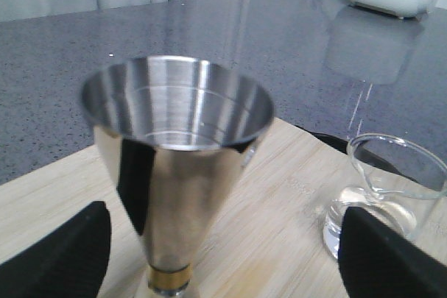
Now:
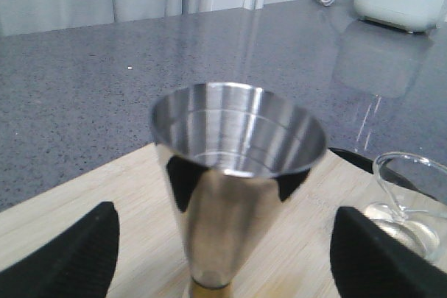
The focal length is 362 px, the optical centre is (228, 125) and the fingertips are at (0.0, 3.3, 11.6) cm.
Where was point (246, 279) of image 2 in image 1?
[218, 264]
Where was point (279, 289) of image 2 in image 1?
[253, 273]
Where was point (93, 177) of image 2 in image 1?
[64, 164]
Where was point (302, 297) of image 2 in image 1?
[277, 281]
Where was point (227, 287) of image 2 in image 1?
[186, 270]
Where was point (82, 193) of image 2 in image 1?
[53, 180]
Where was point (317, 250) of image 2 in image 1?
[294, 234]
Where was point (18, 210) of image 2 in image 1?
out of view
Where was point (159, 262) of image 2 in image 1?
[129, 249]
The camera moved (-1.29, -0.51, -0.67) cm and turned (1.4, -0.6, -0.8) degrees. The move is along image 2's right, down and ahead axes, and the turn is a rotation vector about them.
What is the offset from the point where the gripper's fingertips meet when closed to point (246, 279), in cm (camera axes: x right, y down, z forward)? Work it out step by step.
Same point in image 1: (218, 264)
Lens distortion: small
With the camera's turn undone = (218, 264) rotated by (-1.4, 0.6, 0.8) degrees = (220, 274)
Shift in x = 220 − 246 = -26 px
Pixels from centre = 220 − 228 = -8 px
Depth = (focal length × move right − pixels from centre × move ahead) ÷ shift = (362 × (-1.29) − (-8) × (-0.67)) ÷ (-26) = (-466.98 − 5.36) ÷ (-26) = -472.34 ÷ (-26) = 18.2 cm
Right of the camera = (x − centre x) × depth ÷ focal length = (246 − 228) × 18.2 ÷ 362 = 0.9 cm
Down from the camera = (y − centre y) × depth ÷ focal length = (279 − 125) × 18.2 ÷ 362 = 7.7 cm
Offset = (right, down, depth) − fingertips = (0.9, 7.7, 18.2) − (0.0, 3.3, 11.6) = (0.9, 4.4, 6.6) cm
Would the fingertips close on that exact spot? no
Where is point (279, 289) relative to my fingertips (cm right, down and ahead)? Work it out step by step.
Same point in image 1: (253, 273)
Lens distortion: small
With the camera's turn undone = (253, 273) rotated by (-1.4, 0.6, 0.8) degrees = (255, 284)
Shift in x = 255 − 279 = -24 px
Pixels from centre = 255 − 228 = 27 px
Depth = (focal length × move right − pixels from centre × move ahead) ÷ shift = (362 × (-1.29) − 27 × (-0.67)) ÷ (-24) = (-466.98 − (-18.09)) ÷ (-24) = -448.89 ÷ (-24) = 18.7 cm
Right of the camera = (x − centre x) × depth ÷ focal length = (279 − 228) × 18.7 ÷ 362 = 2.6 cm
Down from the camera = (y − centre y) × depth ÷ focal length = (289 − 125) × 18.7 ÷ 362 = 8.5 cm
Offset = (right, down, depth) − fingertips = (2.6, 8.5, 18.7) − (0.0, 3.3, 11.6) = (2.6, 5.2, 7.1) cm
Would the fingertips close on that exact spot? no
